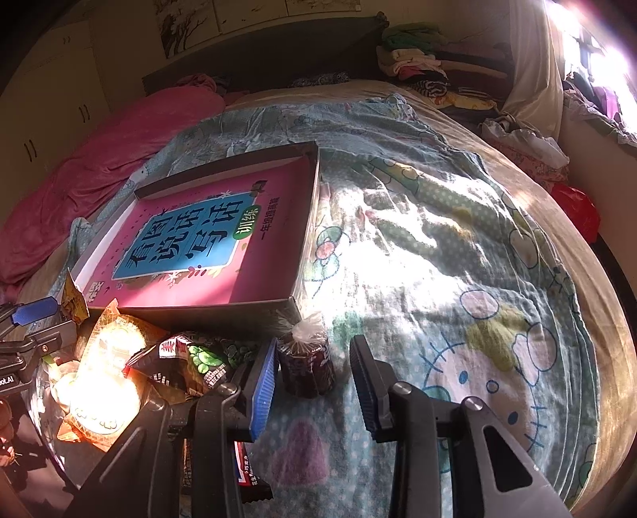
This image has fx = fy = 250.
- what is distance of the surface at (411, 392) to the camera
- Depth: 7.1 cm.
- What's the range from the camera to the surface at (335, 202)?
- 21.6 cm.
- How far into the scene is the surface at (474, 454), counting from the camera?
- Around 4.1 cm.
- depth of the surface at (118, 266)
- Maybe 21.9 cm.
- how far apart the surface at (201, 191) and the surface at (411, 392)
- I get 32.3 cm.
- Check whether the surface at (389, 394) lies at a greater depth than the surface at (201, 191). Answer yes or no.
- No.
